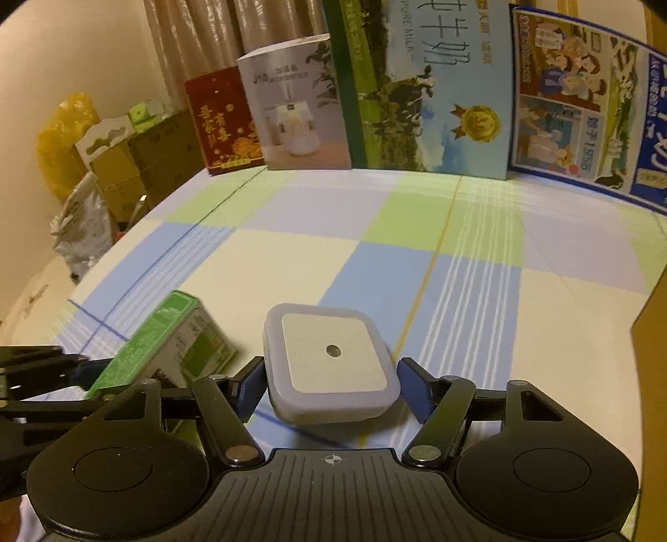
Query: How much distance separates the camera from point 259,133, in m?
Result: Depth: 0.395 m.
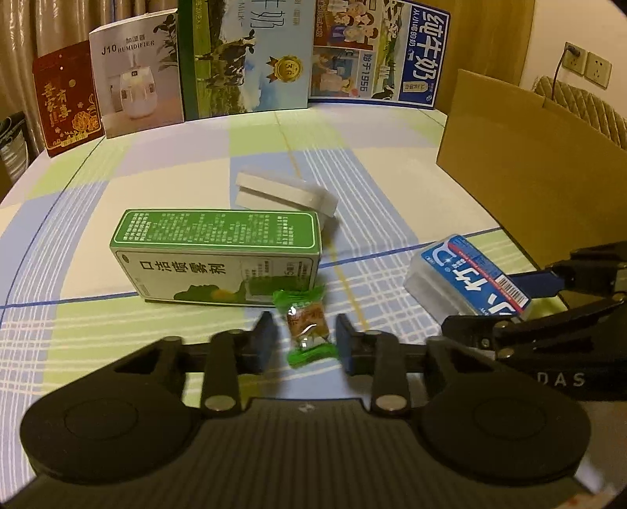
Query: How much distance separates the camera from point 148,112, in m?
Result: Depth: 0.360 m.
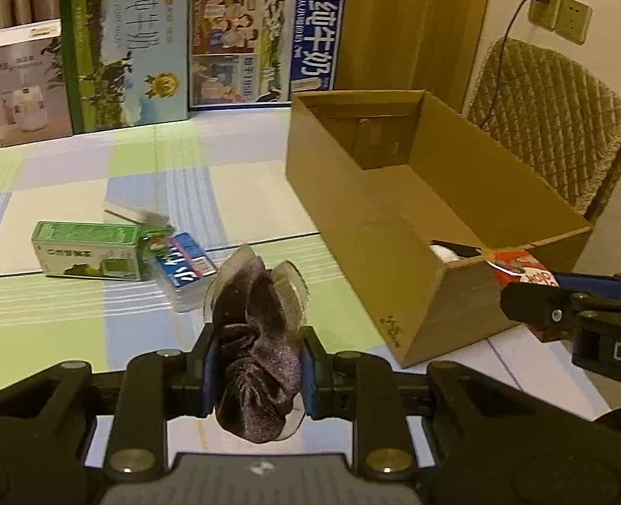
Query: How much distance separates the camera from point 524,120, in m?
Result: Depth: 0.869 m.
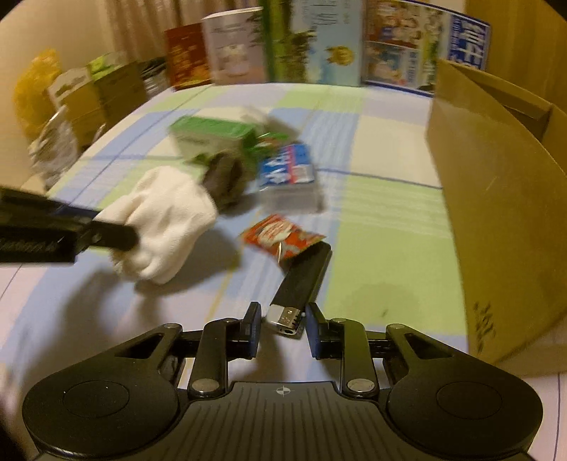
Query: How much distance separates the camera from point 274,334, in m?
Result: Depth: 0.158 m.
